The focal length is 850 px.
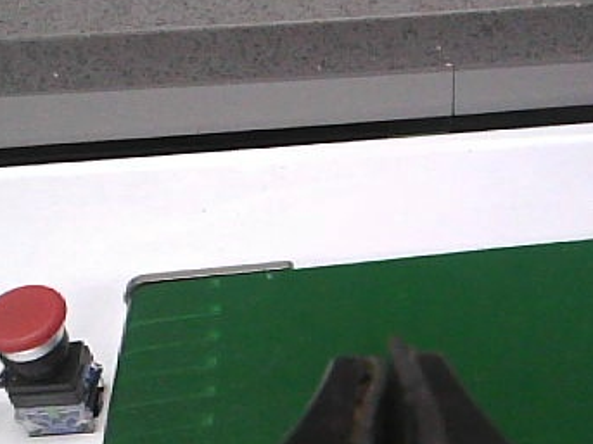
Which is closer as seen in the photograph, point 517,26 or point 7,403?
point 7,403

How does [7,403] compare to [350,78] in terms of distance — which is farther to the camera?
[350,78]

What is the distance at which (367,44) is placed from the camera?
54.2 cm

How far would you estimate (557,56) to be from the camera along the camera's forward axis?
1.789 feet

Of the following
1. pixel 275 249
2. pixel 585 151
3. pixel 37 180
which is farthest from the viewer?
pixel 37 180

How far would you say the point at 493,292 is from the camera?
384 millimetres

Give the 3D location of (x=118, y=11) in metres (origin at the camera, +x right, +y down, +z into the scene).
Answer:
(-0.113, -0.135, 0.560)

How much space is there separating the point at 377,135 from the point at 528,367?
0.279 metres

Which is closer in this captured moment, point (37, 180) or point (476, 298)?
point (476, 298)

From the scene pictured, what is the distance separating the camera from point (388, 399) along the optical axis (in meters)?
0.114

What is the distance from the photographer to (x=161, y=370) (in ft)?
1.235

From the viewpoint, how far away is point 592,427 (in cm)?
32.6

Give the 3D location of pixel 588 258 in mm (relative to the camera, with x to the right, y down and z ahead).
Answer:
(139, 17, 393)

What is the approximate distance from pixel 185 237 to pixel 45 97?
13.9 cm

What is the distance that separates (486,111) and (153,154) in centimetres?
23.7

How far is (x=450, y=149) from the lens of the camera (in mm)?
574

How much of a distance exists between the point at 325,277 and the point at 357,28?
0.650 ft

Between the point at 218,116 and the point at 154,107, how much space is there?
43 millimetres

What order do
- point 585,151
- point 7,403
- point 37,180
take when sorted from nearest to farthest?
point 7,403 < point 585,151 < point 37,180

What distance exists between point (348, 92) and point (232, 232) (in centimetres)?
12.6

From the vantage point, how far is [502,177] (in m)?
0.547

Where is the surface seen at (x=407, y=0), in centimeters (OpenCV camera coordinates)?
(7.1, -14.2, 53.8)

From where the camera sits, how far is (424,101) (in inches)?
22.75
